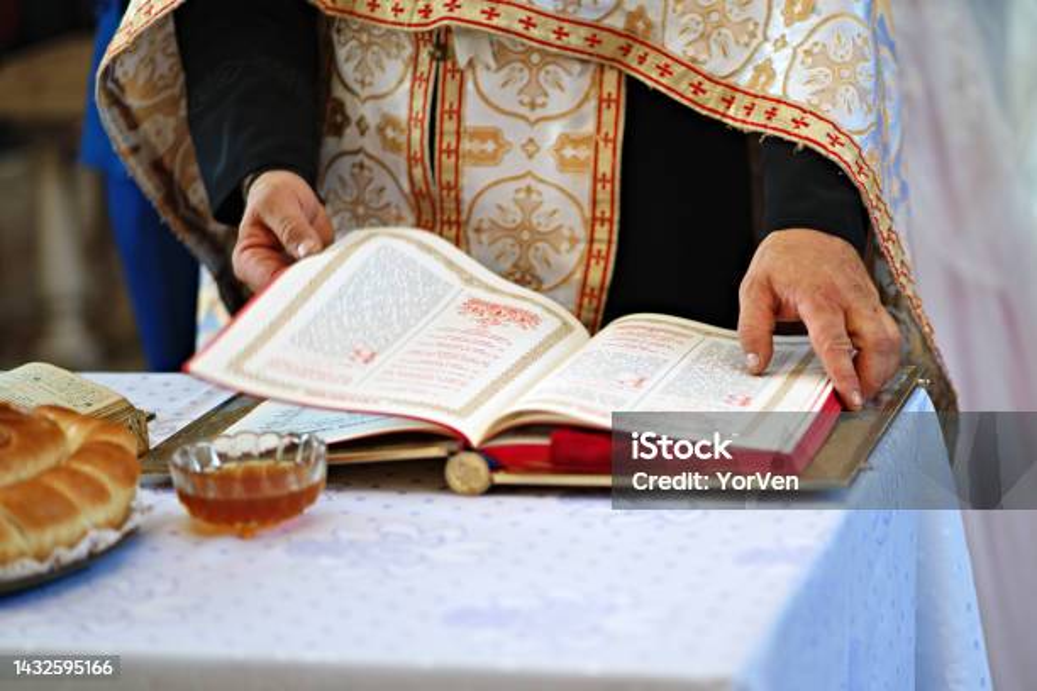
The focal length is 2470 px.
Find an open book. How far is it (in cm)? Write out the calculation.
Location: (476, 351)
Edges: (202, 351), (827, 386)
Size in pixels = √((827 - 202)² + (386 - 351)²) = 626 px
Physical size ≈ 47.3 cm
Distance from the camera = focal length · physical size / size in pixels = 2470 · 47.3 / 626 = 186.6 cm
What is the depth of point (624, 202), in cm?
221.5
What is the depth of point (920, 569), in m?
1.887
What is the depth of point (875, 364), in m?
1.894
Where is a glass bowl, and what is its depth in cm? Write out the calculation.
Location: (249, 478)
Edges: (173, 485), (326, 469)
Size in pixels = √((326 - 173)² + (485 - 469)²) = 154 px
Physical size ≈ 10.3 cm
Distance from the camera = focal length · physical size / size in pixels = 2470 · 10.3 / 154 = 165.2 cm
